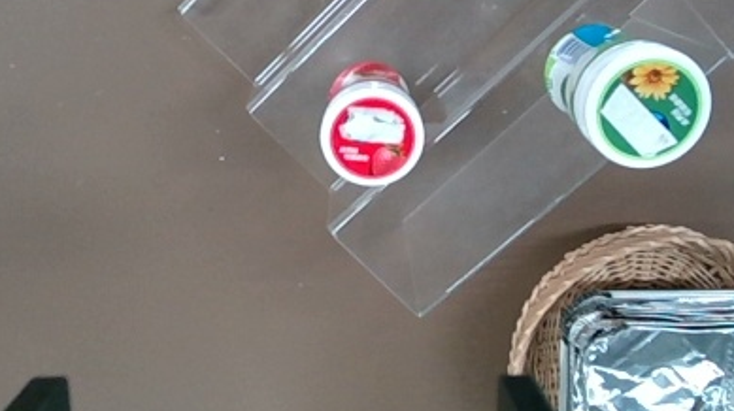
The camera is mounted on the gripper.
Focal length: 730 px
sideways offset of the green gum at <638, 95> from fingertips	0.139 m right
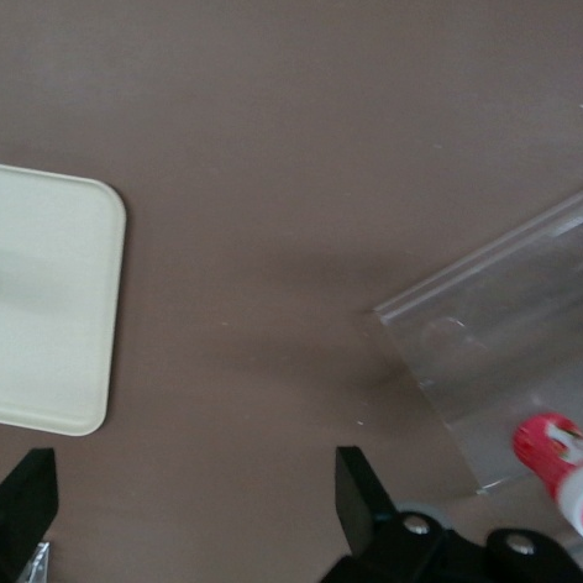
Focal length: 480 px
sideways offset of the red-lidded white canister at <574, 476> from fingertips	0.238 m right
